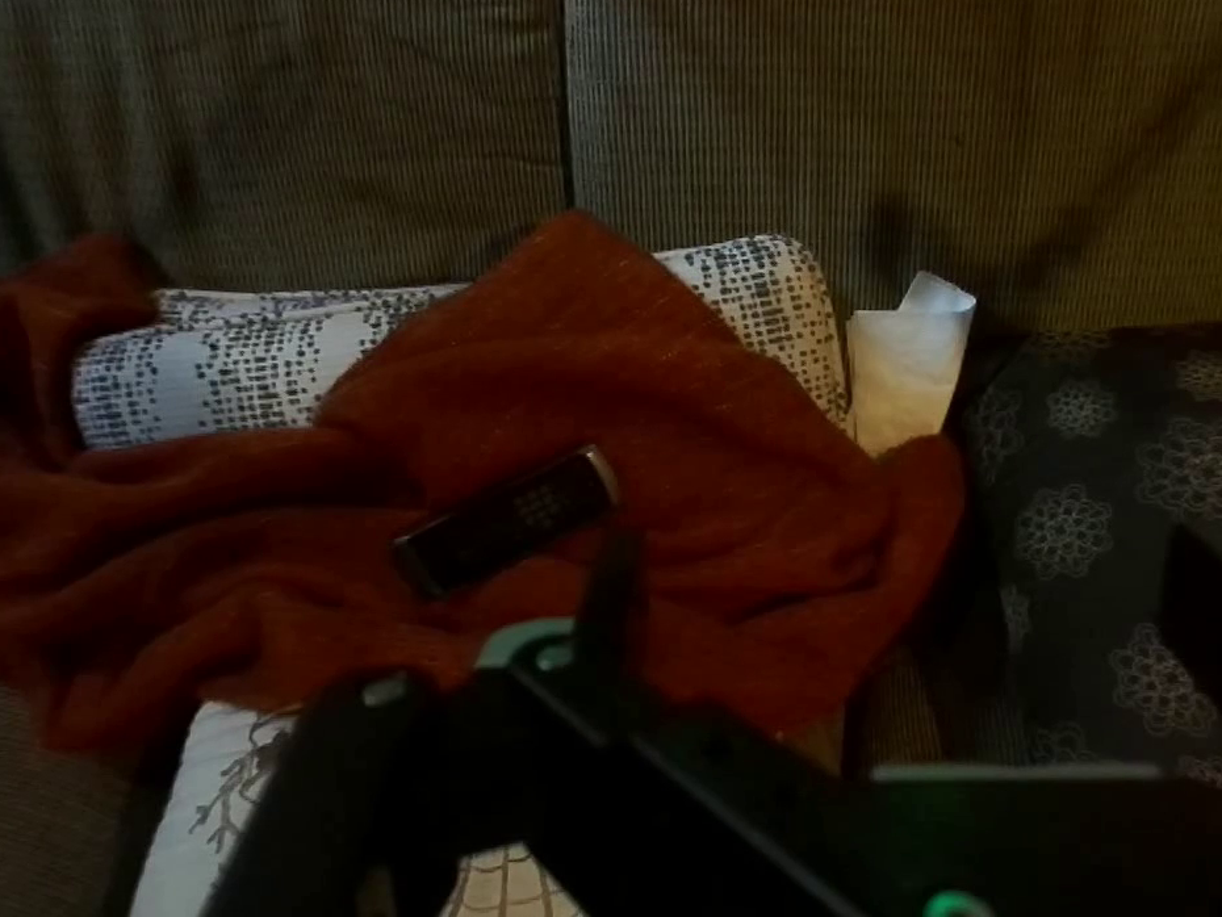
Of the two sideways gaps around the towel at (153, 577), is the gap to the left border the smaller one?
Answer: Yes
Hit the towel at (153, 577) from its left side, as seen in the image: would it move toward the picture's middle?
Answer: Yes
